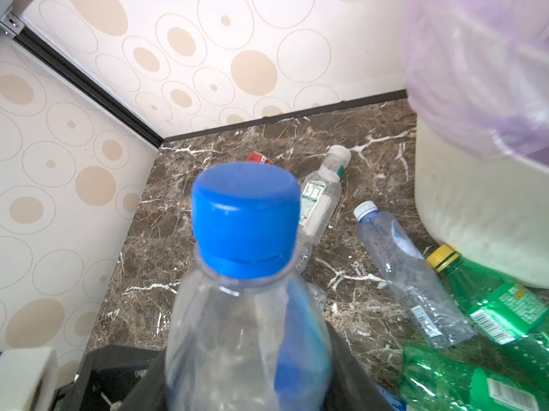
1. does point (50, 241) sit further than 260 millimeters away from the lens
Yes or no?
Yes.
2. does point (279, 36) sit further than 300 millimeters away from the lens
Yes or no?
Yes.
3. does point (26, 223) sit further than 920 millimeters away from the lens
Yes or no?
No.
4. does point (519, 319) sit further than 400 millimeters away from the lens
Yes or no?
No.
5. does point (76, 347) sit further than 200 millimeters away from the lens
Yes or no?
Yes.
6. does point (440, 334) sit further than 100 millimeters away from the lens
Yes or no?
Yes.
